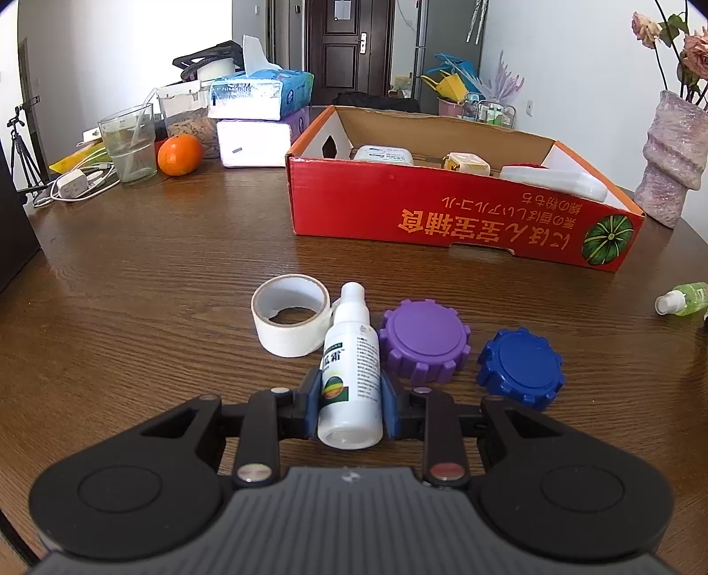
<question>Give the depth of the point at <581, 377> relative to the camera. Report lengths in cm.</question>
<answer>about 16.9 cm</answer>
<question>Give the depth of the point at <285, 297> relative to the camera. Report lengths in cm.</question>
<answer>about 19.7 cm</answer>
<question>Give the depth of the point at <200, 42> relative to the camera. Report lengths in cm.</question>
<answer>about 178.6 cm</answer>
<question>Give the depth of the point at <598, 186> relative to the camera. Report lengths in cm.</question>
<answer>about 15.8 cm</answer>
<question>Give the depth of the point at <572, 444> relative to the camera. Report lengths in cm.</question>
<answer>about 5.9 cm</answer>
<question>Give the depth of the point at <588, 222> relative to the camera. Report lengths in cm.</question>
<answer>about 22.2 cm</answer>
